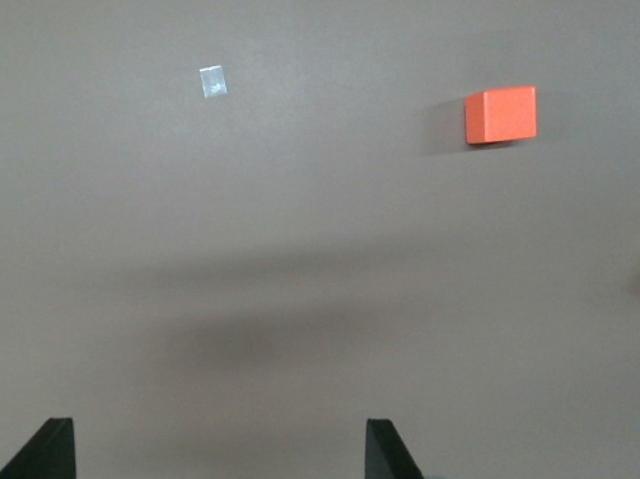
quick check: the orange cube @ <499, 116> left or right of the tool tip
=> right
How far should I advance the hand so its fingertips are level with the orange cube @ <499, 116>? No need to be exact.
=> 33 centimetres
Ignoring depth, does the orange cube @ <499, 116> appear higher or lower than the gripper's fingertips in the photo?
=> higher
